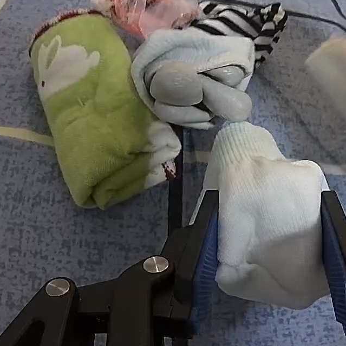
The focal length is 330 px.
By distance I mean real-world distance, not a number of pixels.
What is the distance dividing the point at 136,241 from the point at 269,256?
0.070 m

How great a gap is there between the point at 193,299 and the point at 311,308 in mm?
95

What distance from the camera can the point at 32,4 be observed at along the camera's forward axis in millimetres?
230

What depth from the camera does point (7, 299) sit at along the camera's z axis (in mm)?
132

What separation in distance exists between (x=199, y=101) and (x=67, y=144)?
6.5cm

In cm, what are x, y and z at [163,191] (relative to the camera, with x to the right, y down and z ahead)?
(-0.5, 1.0, 16.8)

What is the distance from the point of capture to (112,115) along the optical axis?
14.9 cm

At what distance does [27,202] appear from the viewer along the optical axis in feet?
0.513

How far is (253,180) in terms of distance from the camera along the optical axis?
0.353 feet

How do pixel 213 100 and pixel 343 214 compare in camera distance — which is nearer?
pixel 343 214

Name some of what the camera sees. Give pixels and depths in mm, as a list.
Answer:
- crinkled red-and-white plastic packet [144,6]: 175 mm
- rolled green towel [89,105]: 155 mm
- white sock [266,213]: 103 mm

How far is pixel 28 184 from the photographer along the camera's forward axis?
161 millimetres

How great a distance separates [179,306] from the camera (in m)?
0.078

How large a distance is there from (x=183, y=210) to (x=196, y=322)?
8.8 centimetres

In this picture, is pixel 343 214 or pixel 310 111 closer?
pixel 343 214

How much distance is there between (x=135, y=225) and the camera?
15.8 centimetres

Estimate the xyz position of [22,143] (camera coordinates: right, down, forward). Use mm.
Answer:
(-85, -12, 171)

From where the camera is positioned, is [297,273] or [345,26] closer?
[297,273]
